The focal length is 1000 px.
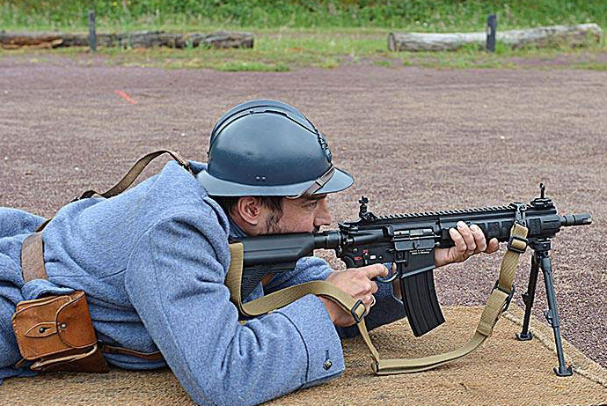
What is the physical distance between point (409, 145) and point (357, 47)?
1233 cm

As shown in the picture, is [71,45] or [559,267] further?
[71,45]

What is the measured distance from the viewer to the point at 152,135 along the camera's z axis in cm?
1084

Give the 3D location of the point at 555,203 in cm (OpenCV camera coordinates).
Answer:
(191, 0, 761)

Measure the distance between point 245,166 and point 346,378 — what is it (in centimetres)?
94

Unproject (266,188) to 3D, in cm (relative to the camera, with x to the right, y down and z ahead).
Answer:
(-13, -5, 357)

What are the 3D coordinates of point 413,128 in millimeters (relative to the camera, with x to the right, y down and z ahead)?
(1279, -867, 11625)

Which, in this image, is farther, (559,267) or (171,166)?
(559,267)

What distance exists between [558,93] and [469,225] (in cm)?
1158

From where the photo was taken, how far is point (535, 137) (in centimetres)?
1089

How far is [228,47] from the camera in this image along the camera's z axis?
2127 cm

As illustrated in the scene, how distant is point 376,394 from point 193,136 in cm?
729

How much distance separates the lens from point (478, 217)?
391 cm

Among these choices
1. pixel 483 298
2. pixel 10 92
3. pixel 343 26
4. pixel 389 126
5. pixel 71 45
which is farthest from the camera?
pixel 343 26

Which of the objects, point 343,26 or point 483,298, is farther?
point 343,26

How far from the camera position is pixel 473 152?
9.93 metres

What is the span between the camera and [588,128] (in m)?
11.6

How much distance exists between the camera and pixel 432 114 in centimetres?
1278

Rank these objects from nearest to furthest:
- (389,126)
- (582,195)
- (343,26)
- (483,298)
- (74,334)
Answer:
(74,334) < (483,298) < (582,195) < (389,126) < (343,26)

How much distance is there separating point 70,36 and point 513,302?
18177mm

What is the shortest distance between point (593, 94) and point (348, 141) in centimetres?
575

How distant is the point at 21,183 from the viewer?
8.17 meters

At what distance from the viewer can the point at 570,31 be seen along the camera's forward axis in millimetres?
22218
